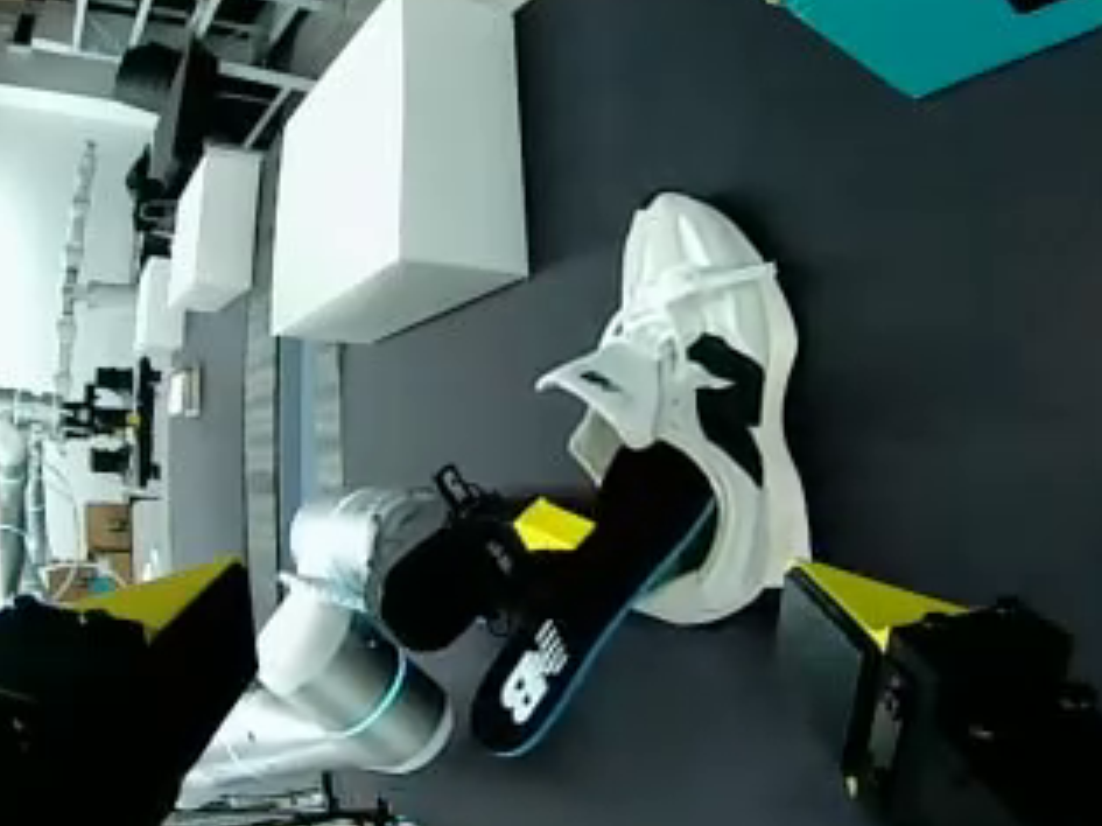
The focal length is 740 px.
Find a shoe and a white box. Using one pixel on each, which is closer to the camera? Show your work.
Shoe: at (687, 372), depth ≈ 42.8 cm
White box: at (400, 162), depth ≈ 64.2 cm
Comparison: 42.8 < 64.2
Answer: shoe
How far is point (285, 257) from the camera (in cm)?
90.9
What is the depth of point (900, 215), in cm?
40.0
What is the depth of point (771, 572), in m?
0.419
